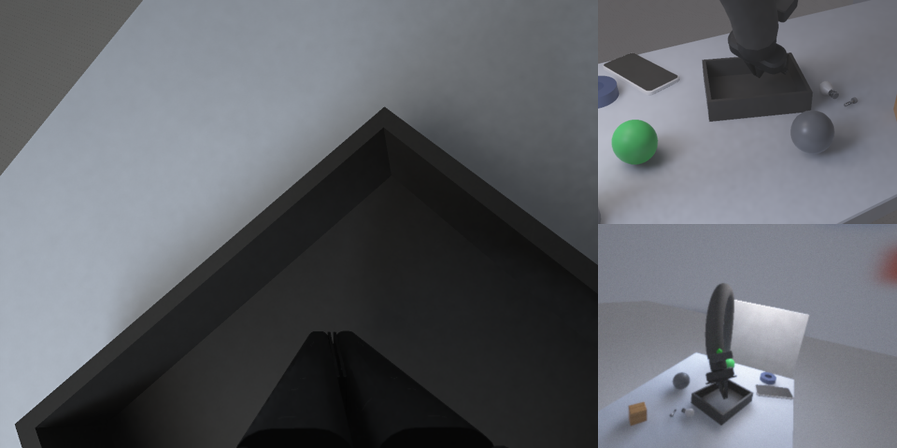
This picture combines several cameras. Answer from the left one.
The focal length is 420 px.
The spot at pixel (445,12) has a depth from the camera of 19.1 centimeters.
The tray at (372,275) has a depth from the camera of 14.9 centimeters.
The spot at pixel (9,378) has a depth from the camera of 17.8 centimeters.
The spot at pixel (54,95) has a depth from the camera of 138.7 centimeters.
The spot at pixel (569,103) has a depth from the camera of 15.7 centimeters.
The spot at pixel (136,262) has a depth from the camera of 18.4 centimeters.
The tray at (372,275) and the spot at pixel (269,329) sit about 4.2 centimeters from each other.
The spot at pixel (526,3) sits 18.1 centimeters from the camera.
